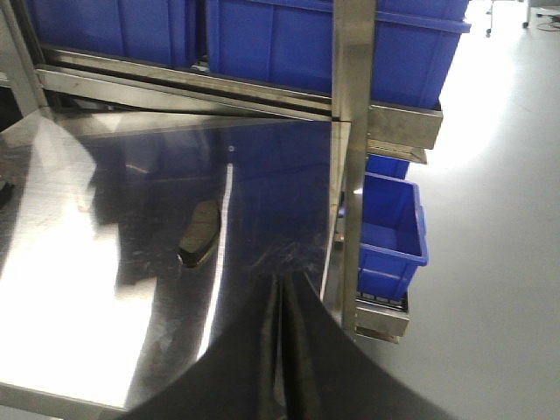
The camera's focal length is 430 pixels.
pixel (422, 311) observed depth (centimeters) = 141.1
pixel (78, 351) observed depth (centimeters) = 38.3
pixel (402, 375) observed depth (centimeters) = 122.9
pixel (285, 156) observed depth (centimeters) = 67.1
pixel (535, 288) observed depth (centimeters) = 148.2
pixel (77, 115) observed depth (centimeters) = 82.4
